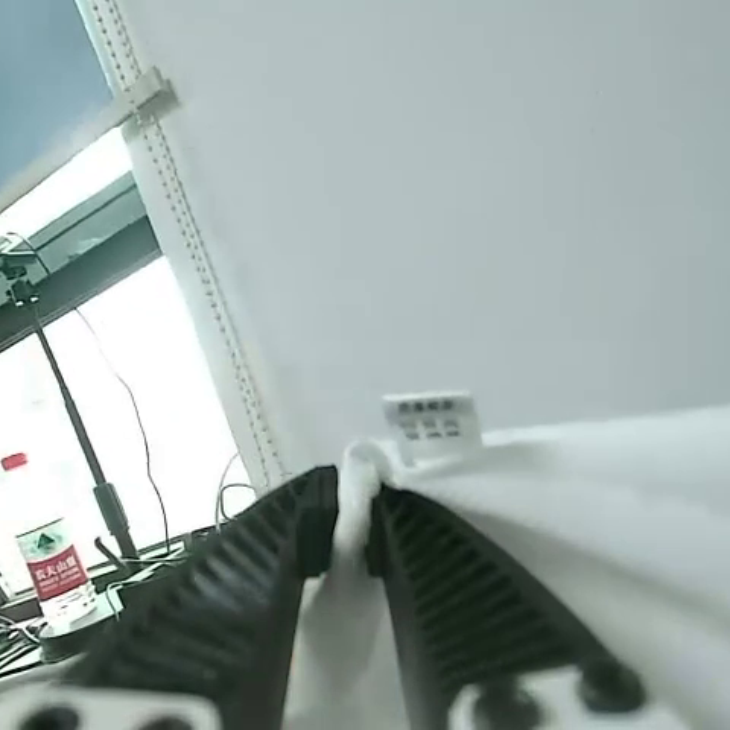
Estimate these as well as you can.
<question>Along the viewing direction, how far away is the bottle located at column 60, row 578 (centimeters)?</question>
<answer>It's about 88.5 cm away.</answer>
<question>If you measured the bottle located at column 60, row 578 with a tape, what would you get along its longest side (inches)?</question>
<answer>I'd guess 9.2 in.</answer>
